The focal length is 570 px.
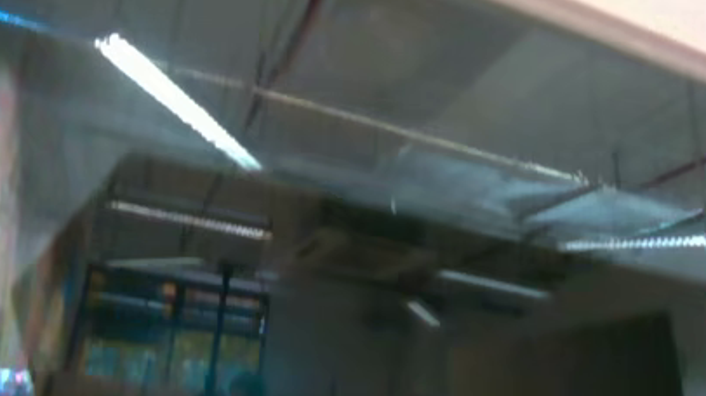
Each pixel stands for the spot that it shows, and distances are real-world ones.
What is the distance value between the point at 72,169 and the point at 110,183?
0.171ft

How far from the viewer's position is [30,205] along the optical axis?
0.707 metres

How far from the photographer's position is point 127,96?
81.3 centimetres

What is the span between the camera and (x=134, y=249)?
75.5cm

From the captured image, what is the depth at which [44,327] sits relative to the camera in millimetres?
666

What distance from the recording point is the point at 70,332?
67.9cm

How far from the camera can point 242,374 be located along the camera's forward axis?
765mm

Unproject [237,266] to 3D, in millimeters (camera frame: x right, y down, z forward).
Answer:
(-171, 101, 819)

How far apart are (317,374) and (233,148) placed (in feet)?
1.198

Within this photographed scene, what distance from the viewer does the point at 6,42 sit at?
0.745 m

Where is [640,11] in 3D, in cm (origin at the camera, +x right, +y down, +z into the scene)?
(26.3, -17.0, 54.6)

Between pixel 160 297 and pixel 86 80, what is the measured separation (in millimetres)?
325

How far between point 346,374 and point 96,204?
17.19 inches

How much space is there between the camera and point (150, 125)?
82.0 centimetres

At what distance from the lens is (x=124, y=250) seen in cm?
74.8

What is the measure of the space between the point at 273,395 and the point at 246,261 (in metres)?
0.198

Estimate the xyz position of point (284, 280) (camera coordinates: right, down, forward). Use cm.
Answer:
(-10.5, 12.6, 84.6)
